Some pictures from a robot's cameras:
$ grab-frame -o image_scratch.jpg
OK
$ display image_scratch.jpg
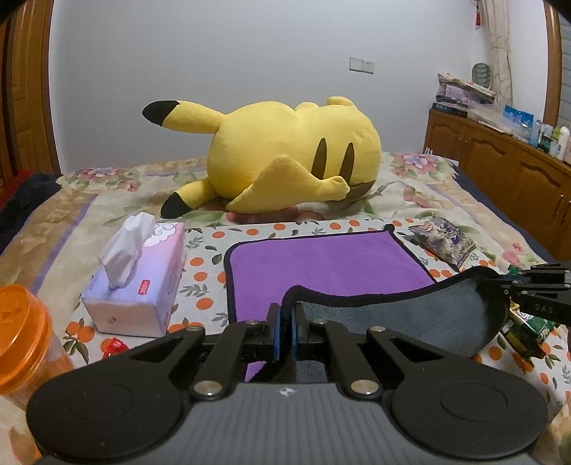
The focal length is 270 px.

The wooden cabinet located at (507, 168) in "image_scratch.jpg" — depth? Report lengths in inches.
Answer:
40.2
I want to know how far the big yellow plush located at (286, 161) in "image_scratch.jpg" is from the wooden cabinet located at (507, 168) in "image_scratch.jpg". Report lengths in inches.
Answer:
53.7
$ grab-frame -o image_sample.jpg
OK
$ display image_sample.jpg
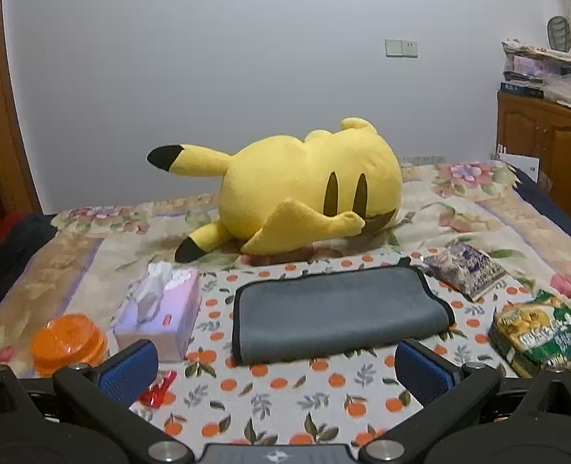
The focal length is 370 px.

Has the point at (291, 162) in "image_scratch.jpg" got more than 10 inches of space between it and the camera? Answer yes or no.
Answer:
Yes.
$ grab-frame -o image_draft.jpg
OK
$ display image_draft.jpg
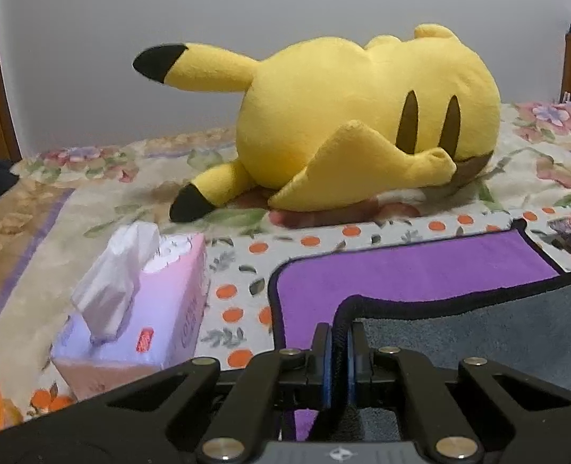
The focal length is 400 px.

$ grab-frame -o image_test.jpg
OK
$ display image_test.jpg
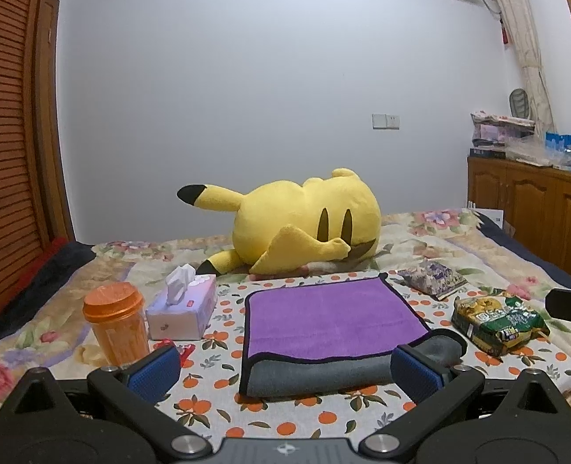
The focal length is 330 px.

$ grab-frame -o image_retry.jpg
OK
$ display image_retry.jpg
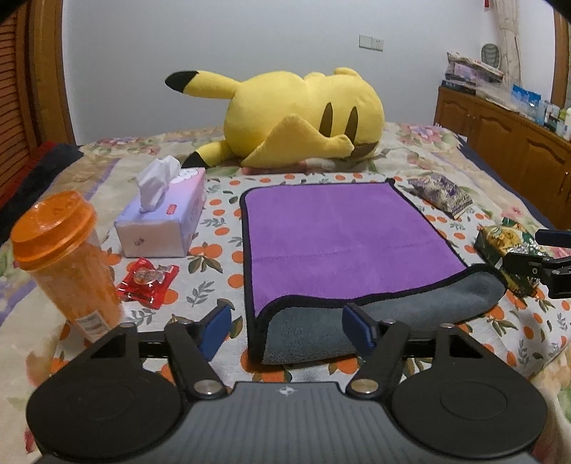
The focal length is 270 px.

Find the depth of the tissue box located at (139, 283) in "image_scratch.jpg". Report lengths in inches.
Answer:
9.5
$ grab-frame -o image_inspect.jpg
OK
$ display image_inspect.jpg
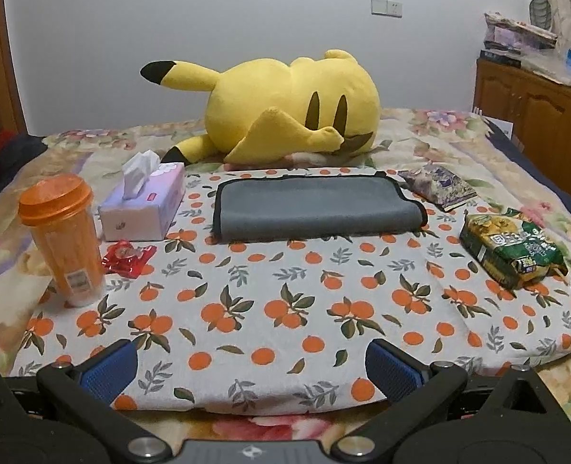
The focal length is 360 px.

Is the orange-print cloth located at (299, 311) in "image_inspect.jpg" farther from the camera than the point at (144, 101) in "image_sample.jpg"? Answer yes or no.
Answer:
No.
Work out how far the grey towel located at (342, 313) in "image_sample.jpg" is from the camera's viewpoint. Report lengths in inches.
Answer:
19.9
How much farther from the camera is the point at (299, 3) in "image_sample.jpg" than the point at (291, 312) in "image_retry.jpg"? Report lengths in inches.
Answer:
50.5
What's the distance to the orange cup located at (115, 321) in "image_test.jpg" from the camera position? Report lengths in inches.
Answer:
13.3
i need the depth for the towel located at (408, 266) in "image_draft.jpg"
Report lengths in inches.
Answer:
14.8
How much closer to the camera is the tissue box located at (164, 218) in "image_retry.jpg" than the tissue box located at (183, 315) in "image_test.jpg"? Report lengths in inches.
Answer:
8.2
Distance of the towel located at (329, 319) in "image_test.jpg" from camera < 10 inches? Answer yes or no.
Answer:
No.
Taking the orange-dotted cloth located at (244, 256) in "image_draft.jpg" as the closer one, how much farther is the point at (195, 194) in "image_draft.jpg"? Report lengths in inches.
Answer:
4.7
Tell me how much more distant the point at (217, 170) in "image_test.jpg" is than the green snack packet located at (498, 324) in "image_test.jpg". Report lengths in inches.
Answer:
56.3
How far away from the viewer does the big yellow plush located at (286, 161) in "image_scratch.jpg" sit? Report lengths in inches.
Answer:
16.5
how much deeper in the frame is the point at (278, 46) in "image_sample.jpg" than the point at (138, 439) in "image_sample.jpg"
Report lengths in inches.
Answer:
59.8
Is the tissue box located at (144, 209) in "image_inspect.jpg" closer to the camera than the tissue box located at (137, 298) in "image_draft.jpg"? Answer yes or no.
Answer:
No.
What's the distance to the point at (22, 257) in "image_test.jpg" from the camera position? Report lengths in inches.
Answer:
27.5
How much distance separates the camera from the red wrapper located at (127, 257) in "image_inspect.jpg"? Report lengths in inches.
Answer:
16.2
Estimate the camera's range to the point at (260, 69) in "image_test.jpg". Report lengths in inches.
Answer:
67.4
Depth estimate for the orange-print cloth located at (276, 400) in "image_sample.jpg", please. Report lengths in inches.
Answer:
15.4
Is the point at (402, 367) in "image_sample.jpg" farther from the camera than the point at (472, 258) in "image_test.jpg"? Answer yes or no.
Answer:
No.
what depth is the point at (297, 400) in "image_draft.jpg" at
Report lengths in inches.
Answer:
3.8
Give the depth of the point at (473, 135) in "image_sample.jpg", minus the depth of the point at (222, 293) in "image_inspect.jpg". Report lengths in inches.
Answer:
56.9
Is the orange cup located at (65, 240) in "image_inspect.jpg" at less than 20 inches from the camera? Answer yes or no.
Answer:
Yes.
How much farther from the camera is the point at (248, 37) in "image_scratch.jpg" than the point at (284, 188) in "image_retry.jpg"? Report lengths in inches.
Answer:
26.6
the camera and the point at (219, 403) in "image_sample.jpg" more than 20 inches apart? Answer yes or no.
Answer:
No.
